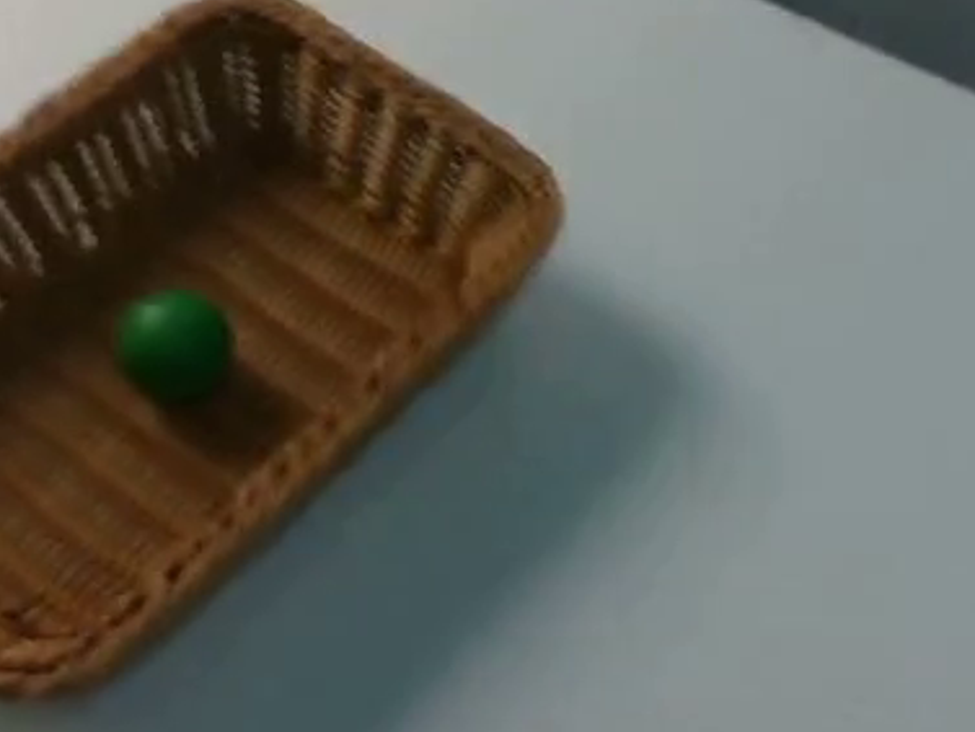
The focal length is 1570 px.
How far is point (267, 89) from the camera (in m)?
0.684
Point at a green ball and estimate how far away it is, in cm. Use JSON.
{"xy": [171, 332], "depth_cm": 59.9}
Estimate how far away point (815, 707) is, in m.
0.572
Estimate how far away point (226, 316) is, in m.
0.650
